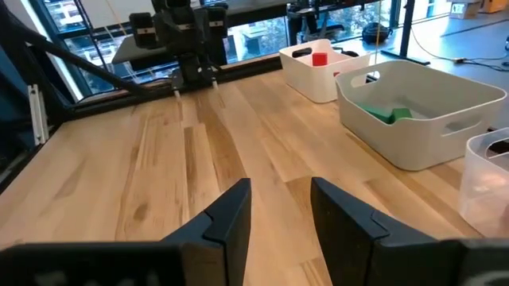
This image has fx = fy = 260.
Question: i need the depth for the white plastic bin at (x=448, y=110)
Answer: 40 centimeters

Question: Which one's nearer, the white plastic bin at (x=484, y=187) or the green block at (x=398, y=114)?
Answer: the white plastic bin

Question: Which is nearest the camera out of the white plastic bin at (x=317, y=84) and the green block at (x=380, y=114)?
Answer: the green block

